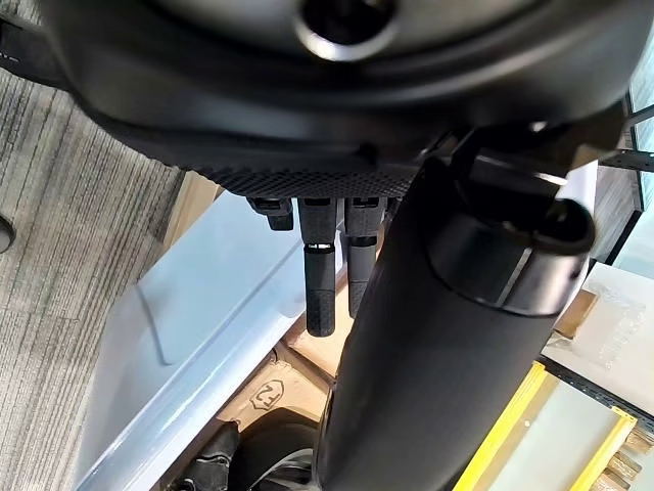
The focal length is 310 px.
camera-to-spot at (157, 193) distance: 513 mm
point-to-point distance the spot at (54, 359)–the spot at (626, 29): 758 mm
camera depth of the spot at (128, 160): 477 mm
